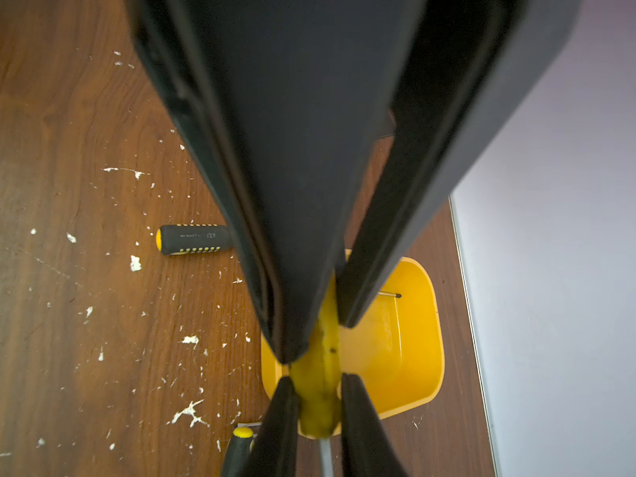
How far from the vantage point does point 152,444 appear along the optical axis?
0.23m

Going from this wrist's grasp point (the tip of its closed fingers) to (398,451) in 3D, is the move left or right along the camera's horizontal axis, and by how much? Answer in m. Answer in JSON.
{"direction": "right", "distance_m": 0.021}

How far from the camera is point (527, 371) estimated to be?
469mm

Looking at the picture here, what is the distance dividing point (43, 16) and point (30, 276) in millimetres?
255

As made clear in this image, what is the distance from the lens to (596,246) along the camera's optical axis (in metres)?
0.42

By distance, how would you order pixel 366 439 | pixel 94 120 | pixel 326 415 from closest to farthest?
pixel 366 439, pixel 326 415, pixel 94 120

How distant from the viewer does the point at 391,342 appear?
16.15 inches

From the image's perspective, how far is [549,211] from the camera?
47.6 centimetres

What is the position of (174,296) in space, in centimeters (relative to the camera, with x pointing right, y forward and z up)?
(-14.6, 26.7, -5.5)

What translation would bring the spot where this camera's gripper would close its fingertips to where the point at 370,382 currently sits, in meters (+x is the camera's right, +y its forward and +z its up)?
(0.075, 0.277, -0.135)

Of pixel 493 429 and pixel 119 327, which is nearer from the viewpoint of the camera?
pixel 119 327

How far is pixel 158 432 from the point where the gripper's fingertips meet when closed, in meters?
0.22

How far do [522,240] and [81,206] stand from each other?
649 mm

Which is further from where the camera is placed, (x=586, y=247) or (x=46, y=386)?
(x=586, y=247)

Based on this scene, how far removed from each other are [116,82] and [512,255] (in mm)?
656

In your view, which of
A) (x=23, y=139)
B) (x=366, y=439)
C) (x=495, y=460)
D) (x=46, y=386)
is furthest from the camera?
(x=495, y=460)

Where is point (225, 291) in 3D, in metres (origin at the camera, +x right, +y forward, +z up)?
(-0.104, 0.298, -0.056)

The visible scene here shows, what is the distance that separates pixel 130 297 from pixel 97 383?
0.07 metres

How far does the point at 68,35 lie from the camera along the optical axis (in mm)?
277

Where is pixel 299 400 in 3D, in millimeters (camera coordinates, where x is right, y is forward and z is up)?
(-6, 88, -50)

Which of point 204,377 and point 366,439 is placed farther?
point 204,377

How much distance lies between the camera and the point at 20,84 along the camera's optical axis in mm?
241

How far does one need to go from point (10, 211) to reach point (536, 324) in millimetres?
696

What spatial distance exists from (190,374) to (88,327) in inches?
3.79

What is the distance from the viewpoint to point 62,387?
0.666 ft

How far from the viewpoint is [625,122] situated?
0.42 meters

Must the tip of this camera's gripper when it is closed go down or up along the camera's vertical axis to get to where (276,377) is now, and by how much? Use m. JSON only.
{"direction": "down", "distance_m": 0.077}
